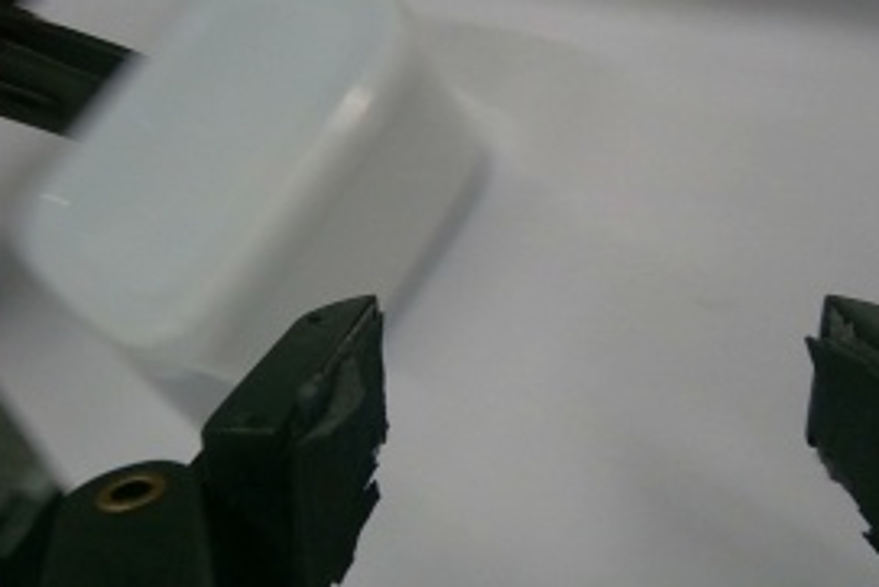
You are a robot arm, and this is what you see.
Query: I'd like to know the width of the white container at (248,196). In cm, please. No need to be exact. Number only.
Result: 12
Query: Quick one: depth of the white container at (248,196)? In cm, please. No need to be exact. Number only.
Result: 19
